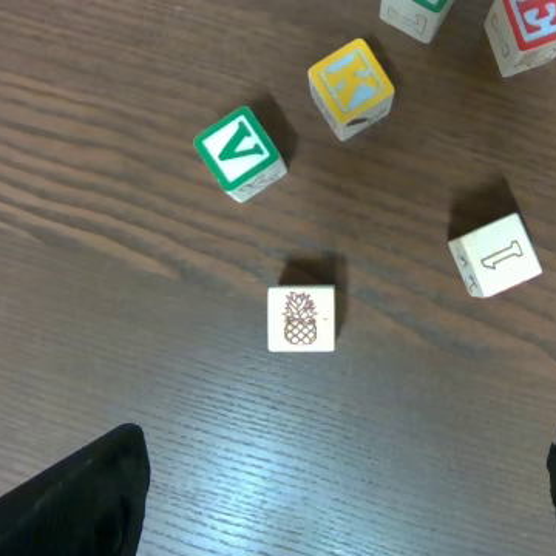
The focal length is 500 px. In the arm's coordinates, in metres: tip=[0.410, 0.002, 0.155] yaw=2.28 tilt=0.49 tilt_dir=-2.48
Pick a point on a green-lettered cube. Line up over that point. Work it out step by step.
Green-lettered cube: at (237, 149)
Going straight down, the gripper lands at: (335, 354)
Error right in the image ≈ -0.046 m
Error up in the image ≈ 0.097 m
Image right, in the arm's axes = (cos(yaw), sin(yaw)) = (cos(2.28), sin(2.28)) = (-0.651, 0.759)
Image up, in the arm's axes = (-sin(yaw), cos(yaw)) = (-0.759, -0.651)
Move = error right × image right + error up × image up = -0.046 × (-0.651, 0.759) + 0.097 × (-0.759, -0.651) = (-0.044, -0.098) m
New position = tip + move = (0.410, 0.002) + (-0.044, -0.098) = (0.366, -0.096) m
Distance to move = √((-0.044)² + (-0.098)²) = 0.107 m
Lined up already (within 0.02 m)? 0.107 ≥ 0.02, so no
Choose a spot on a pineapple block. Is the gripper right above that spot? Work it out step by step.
Pineapple block: at (298, 303)
Going straight down, the gripper lands at: (335, 354)
Error right in the image ≈ -0.017 m
Error up in the image ≈ 0.026 m
Image right, in the arm's axes = (cos(yaw), sin(yaw)) = (cos(2.28), sin(2.28)) = (-0.651, 0.759)
Image up, in the arm's axes = (-sin(yaw), cos(yaw)) = (-0.759, -0.651)
Move = error right × image right + error up × image up = -0.017 × (-0.651, 0.759) + 0.026 × (-0.759, -0.651) = (-0.009, -0.030) m
New position = tip + move = (0.410, 0.002) + (-0.009, -0.030) = (0.401, -0.028) m
Distance to move = √((-0.009)² + (-0.030)²) = 0.031 m
Lined up (within 0.02 m)? 0.031 ≥ 0.02, so no
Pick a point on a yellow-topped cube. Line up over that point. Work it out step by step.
Yellow-topped cube: at (352, 91)
Going straight down, the gripper lands at: (335, 354)
Error right in the image ≈ 0.006 m
Error up in the image ≈ 0.124 m
Image right, in the arm's axes = (cos(yaw), sin(yaw)) = (cos(2.28), sin(2.28)) = (-0.651, 0.759)
Image up, in the arm's axes = (-sin(yaw), cos(yaw)) = (-0.759, -0.651)
Move = error right × image right + error up × image up = 0.006 × (-0.651, 0.759) + 0.124 × (-0.759, -0.651) = (-0.098, -0.076) m
New position = tip + move = (0.410, 0.002) + (-0.098, -0.076) = (0.312, -0.074) m
Distance to move = √((-0.098)² + (-0.076)²) = 0.124 m
Lined up already (within 0.02 m)? 0.124 ≥ 0.02, so no
